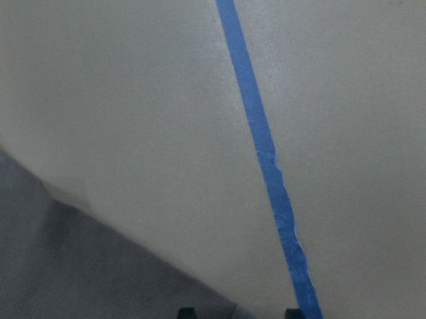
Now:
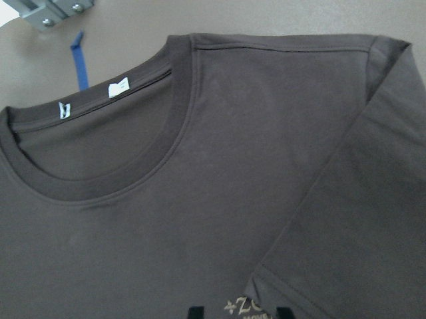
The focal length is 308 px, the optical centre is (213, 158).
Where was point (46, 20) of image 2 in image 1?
out of view
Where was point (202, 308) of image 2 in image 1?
out of view
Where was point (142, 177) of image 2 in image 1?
out of view
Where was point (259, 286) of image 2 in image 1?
out of view
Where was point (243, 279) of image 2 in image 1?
out of view
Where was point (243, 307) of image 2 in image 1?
out of view
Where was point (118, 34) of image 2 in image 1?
out of view
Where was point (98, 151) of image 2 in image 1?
out of view
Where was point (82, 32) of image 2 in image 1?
out of view
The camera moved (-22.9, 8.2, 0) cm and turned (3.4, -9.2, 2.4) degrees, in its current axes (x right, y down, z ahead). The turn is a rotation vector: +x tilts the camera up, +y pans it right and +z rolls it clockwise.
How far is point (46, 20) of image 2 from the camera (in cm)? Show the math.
Match in image 1: out of view, so can't triangulate
Estimated depth ≈ 28.0 cm
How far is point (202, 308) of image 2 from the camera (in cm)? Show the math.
Match in image 1: out of view, so can't triangulate
Estimated depth ≈ 20.4 cm
